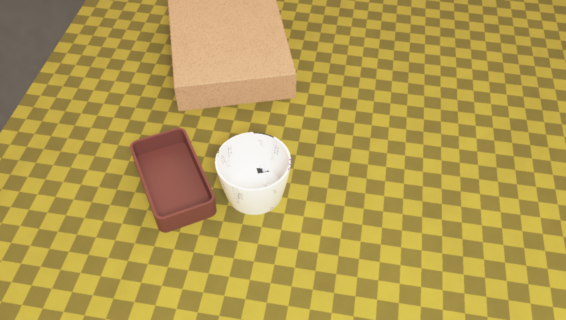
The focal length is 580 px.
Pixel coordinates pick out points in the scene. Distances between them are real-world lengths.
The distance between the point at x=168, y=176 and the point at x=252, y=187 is 9 centimeters.
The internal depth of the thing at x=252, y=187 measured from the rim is 4 centimeters.
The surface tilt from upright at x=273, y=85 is 0°.
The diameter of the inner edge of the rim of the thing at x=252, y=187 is 7 centimeters.
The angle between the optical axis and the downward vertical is 39°.
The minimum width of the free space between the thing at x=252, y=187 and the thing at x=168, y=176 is 1 centimeter.
